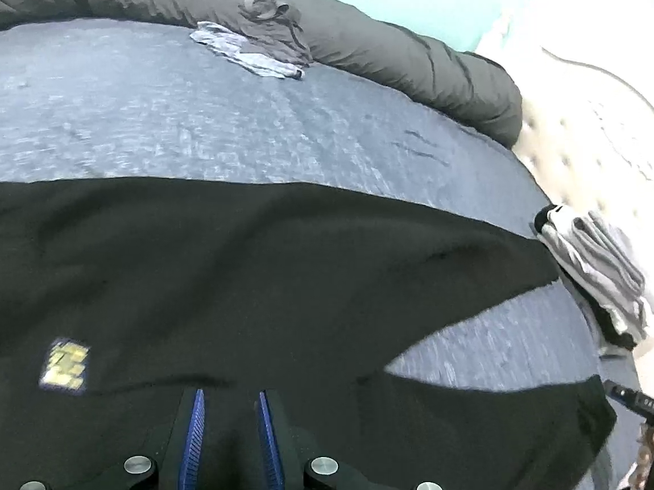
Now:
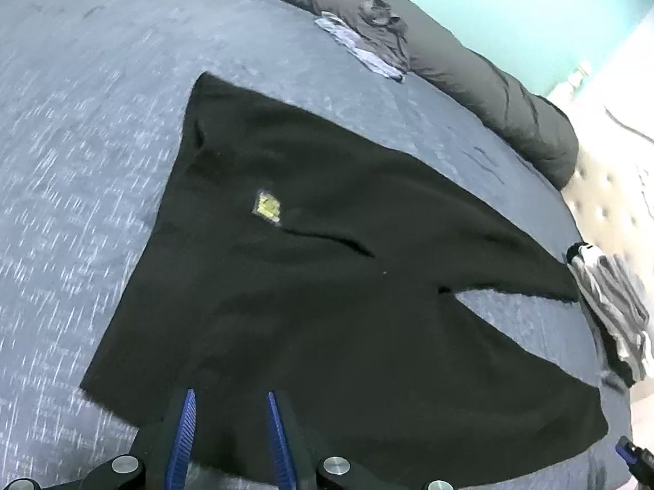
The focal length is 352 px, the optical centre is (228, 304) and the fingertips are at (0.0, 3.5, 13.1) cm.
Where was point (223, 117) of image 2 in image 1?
[9, 242]
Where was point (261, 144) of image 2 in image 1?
[63, 262]
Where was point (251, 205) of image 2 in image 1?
[37, 374]
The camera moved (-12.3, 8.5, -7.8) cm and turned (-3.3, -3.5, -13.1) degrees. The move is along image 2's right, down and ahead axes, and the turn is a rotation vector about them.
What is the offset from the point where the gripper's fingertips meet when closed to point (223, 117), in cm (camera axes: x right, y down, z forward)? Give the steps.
In image 1: (9, 242)
Lens distortion: too large to triangulate
Depth ≈ 29.4 cm
Right of the camera ≈ -0.5 cm
Down from the camera ≈ -17.4 cm
Offset = (right, down, depth) - fingertips = (-0.5, -17.4, 29.4) - (0.0, 3.5, 13.1) = (-0.5, -20.9, 16.3) cm
Would closing now pinch that exact spot? no
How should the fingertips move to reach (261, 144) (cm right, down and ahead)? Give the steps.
In image 1: (63, 262)
Lens distortion: too large to triangulate
Depth ≈ 30.4 cm
Right of the camera ≈ 3.1 cm
Down from the camera ≈ -15.0 cm
Offset = (right, down, depth) - fingertips = (3.1, -15.0, 30.4) - (0.0, 3.5, 13.1) = (3.1, -18.5, 17.3) cm
Would closing now pinch that exact spot? no
